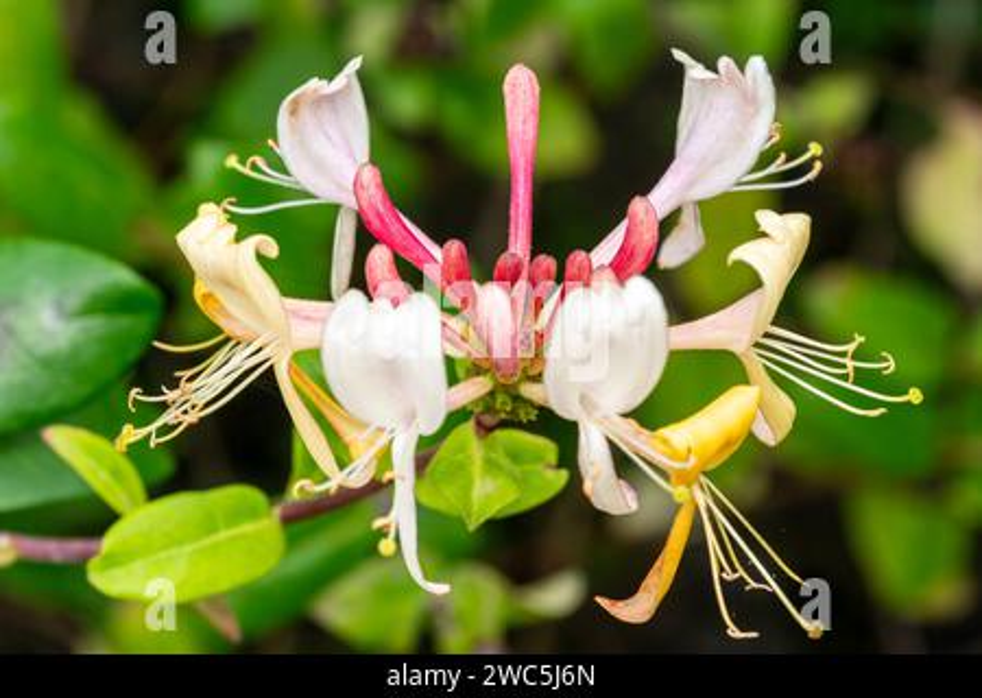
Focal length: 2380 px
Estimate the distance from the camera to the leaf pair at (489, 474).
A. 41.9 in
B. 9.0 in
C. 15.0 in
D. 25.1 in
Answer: B.
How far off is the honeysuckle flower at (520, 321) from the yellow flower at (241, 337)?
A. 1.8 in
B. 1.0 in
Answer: B.
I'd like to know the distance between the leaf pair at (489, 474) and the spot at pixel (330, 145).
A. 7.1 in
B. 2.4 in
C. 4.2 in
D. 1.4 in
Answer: D.
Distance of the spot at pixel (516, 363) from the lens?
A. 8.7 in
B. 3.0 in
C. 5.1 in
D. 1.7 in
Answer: A.
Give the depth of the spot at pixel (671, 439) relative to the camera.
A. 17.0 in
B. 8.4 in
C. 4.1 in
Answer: B.
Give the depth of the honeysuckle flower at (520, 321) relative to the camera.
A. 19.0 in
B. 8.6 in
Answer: B.
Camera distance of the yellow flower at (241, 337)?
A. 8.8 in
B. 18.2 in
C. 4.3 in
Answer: A.
